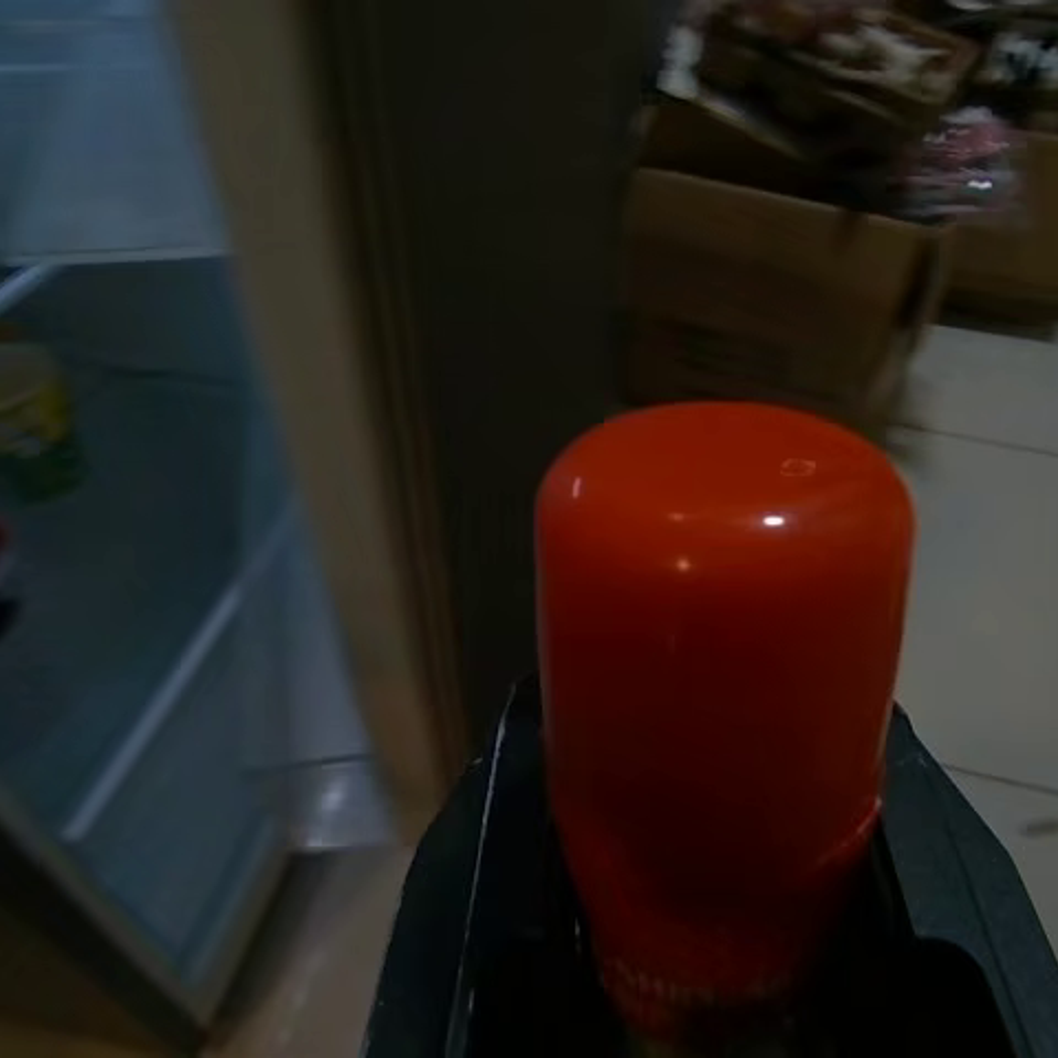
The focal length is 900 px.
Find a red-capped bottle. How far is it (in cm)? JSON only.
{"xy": [724, 545], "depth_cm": 5.7}
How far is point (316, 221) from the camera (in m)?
0.234
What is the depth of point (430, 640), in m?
0.323
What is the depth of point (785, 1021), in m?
0.071
